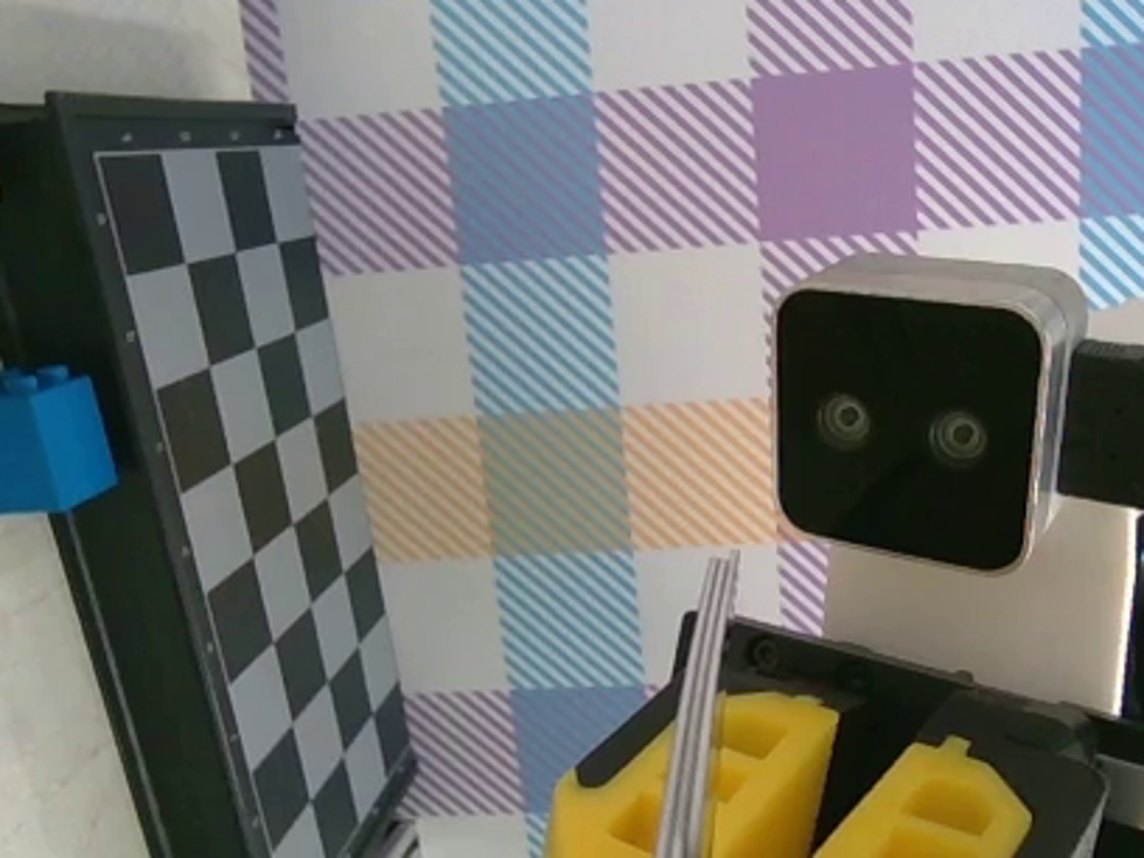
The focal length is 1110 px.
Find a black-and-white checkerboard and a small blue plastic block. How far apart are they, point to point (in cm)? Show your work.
Black-and-white checkerboard: pixel (208, 220), depth ~ 43.2 cm
Small blue plastic block: pixel (26, 430), depth ~ 34.6 cm
Gap across the image ~ 9.4 cm
Depth gap = 43.2 - 34.6 = 8.6 cm
Total distance = sqrt(gap across the image**2 + depth gap**2) = sqrt(9.4**2 + 8.6**2) = 12.7 cm
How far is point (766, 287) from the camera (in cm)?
63.4
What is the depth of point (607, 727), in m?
0.714
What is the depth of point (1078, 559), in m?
0.168
